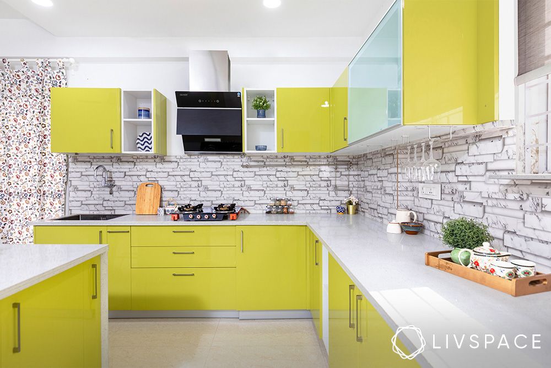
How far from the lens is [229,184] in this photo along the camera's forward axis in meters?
3.51

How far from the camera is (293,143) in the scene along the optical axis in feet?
10.4

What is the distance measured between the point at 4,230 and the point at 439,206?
14.1 feet

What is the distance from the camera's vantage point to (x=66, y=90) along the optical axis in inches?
122

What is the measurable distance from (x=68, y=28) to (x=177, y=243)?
253 cm

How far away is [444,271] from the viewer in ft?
4.20

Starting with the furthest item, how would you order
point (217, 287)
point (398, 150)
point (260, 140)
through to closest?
point (260, 140) > point (217, 287) > point (398, 150)

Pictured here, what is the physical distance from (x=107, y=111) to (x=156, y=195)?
1.01 m

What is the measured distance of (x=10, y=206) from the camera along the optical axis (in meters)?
3.32

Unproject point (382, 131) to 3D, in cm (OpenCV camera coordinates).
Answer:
(60, -30, 170)

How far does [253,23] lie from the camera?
9.91 ft

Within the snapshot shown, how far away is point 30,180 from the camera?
3.34 metres

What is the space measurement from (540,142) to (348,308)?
3.57 feet

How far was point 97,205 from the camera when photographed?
351 centimetres

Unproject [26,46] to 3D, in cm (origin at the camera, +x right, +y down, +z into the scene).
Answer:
(-275, -152, 333)

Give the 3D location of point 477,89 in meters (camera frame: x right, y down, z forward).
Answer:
(0.96, -0.45, 1.42)

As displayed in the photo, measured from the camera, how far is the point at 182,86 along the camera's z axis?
139 inches

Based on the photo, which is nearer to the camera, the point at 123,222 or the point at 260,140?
the point at 123,222

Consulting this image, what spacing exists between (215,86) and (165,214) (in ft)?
5.01

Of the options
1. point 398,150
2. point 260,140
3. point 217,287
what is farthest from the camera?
point 260,140

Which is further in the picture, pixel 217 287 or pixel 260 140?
pixel 260 140

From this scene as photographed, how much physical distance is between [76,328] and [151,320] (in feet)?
4.73
